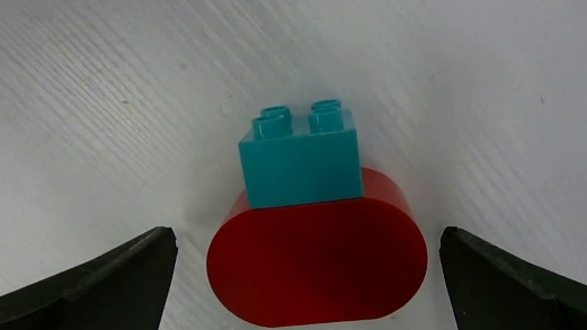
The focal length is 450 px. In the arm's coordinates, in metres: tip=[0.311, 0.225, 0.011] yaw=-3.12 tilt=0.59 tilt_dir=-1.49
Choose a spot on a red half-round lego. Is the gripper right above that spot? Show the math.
Red half-round lego: pixel (345, 260)
Where the gripper would land: (305, 237)
Gap right in the picture ≈ 0.012 m
Gap up in the picture ≈ 0.004 m
Picture right, in the arm's axes = (cos(yaw), sin(yaw)) = (cos(-3.12), sin(-3.12)) = (-1.000, -0.022)
Picture up, in the arm's axes = (-sin(yaw), cos(yaw)) = (0.022, -1.000)
Move = gap right × picture right + gap up × picture up = 0.012 × (-1.000, -0.022) + 0.004 × (0.022, -1.000) = (-0.012, -0.004) m
New position = tip + move = (0.311, 0.225) + (-0.012, -0.004) = (0.299, 0.221) m
Length of the move = √((-0.012)² + (-0.004)²) = 0.013 m
Lined up (within 0.02 m)? 0.013 < 0.02, so yes
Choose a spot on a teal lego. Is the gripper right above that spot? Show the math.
Teal lego: pixel (300, 159)
Where the gripper would land: (305, 237)
Gap right in the picture ≈ 0.001 m
Gap up in the picture ≈ 0.033 m
Picture right, in the arm's axes = (cos(yaw), sin(yaw)) = (cos(-3.12), sin(-3.12)) = (-1.000, -0.022)
Picture up, in the arm's axes = (-sin(yaw), cos(yaw)) = (0.022, -1.000)
Move = gap right × picture right + gap up × picture up = 0.001 × (-1.000, -0.022) + 0.033 × (0.022, -1.000) = (0.000, -0.033) m
New position = tip + move = (0.311, 0.225) + (0.000, -0.033) = (0.311, 0.192) m
Length of the move = √(0.000² + (-0.033)²) = 0.033 m
Lined up (within 0.02 m)? 0.033 ≥ 0.02, so no
